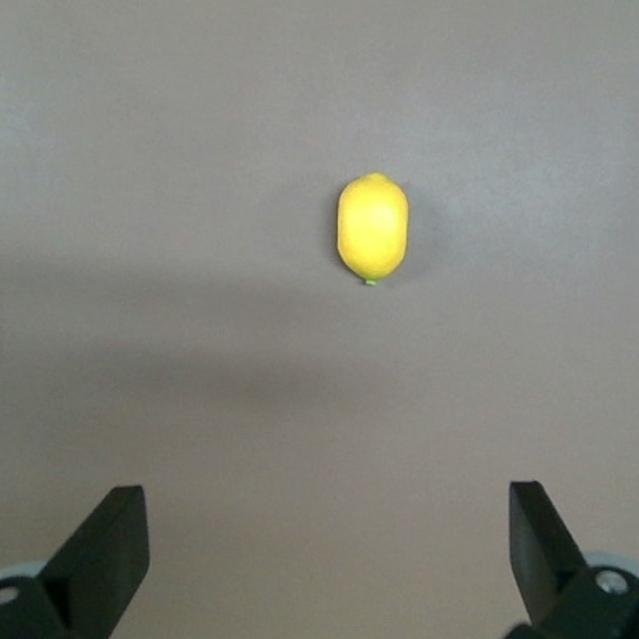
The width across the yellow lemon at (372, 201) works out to 5.4 cm.
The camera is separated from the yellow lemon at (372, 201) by 48.2 cm.
